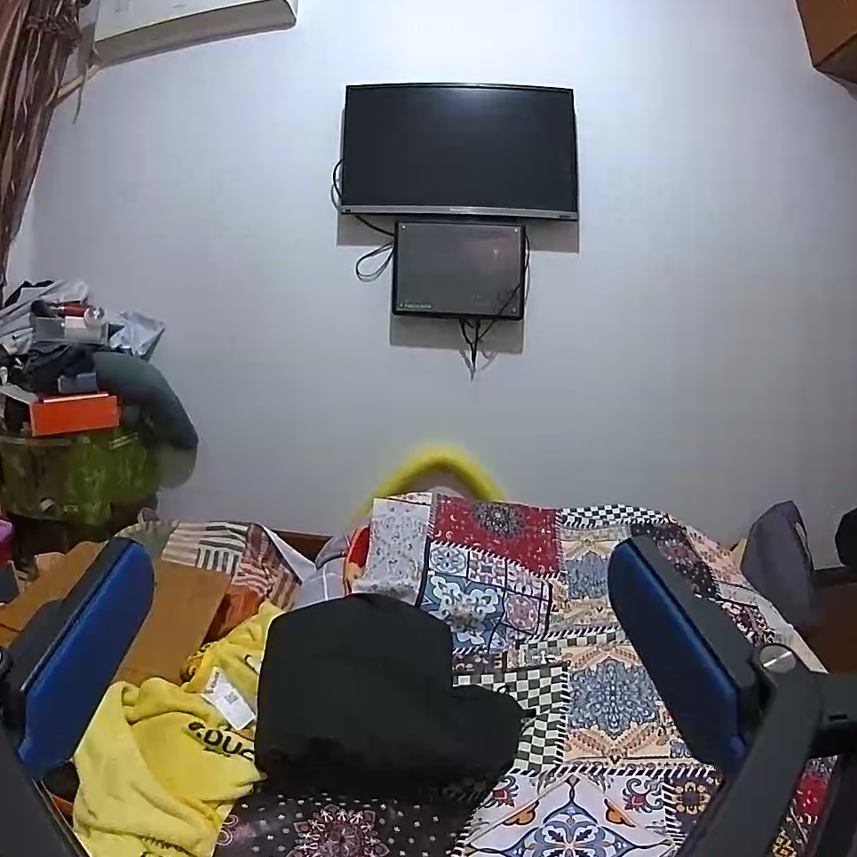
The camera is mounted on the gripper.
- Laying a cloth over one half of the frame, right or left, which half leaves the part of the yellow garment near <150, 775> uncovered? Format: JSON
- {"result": "right"}
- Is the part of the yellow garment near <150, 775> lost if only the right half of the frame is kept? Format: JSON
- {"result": "yes"}
